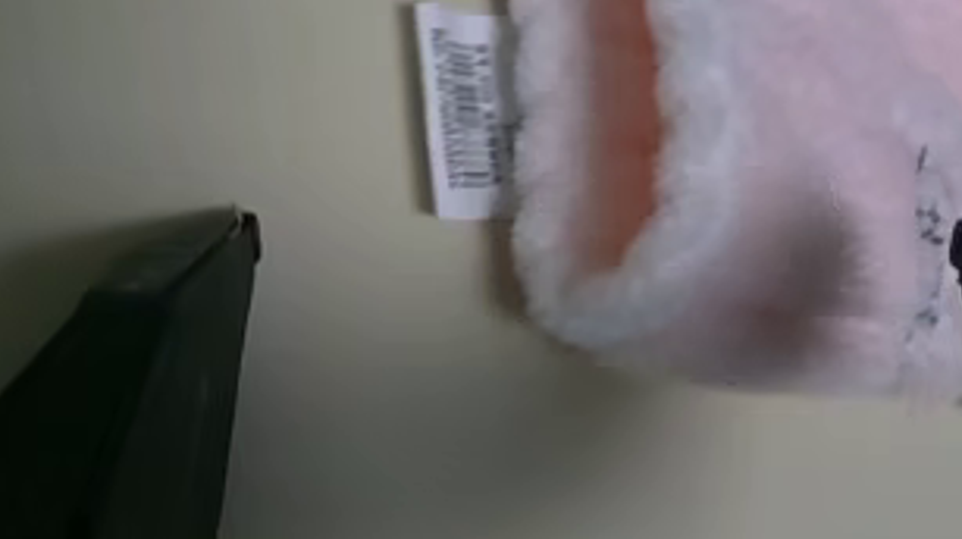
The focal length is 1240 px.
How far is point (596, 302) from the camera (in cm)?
14.3
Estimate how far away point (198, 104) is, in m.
0.133
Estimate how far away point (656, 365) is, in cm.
14.9
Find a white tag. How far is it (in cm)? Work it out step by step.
Position in the image: (465, 45)
Edge pixels: (461, 15), (471, 218)
Span in pixels = √((471 - 461)² + (218 - 15)²) = 203 px
Actual span ≈ 2.5 cm
Distance = focal length · actual span / span in pixels = 1240 · 2.5 / 203 = 15.3 cm
